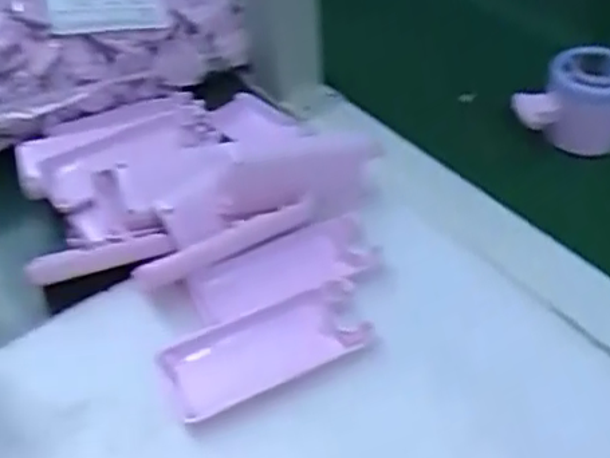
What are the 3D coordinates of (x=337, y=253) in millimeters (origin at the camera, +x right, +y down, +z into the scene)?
(19, 14, 431)

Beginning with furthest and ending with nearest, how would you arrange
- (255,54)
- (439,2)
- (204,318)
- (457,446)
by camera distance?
(439,2) > (255,54) > (204,318) > (457,446)

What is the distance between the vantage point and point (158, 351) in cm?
37.4

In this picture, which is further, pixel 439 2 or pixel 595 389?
pixel 439 2

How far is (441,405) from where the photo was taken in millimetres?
363

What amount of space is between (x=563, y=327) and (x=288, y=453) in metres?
0.165

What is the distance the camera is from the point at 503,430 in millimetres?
359

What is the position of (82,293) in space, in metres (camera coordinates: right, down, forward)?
(-0.125, 0.036, 0.425)

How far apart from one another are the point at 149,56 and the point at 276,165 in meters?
0.175

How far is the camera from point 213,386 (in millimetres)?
367

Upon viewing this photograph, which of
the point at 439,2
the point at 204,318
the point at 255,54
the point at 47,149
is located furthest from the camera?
the point at 439,2

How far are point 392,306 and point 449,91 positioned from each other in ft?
3.866

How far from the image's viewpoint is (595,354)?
0.382 meters

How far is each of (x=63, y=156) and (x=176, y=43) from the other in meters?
0.132

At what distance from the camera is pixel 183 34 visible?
545mm

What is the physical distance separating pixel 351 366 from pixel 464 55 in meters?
1.176

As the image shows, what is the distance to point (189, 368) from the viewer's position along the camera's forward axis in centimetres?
37.3

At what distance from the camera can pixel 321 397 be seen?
367 millimetres

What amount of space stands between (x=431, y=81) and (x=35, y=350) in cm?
117.5

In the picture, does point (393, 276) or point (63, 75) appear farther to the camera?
point (63, 75)

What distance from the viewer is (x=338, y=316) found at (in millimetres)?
391

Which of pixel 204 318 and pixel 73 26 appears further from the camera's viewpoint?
pixel 73 26

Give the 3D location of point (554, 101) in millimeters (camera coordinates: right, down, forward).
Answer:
(164, -84, 488)
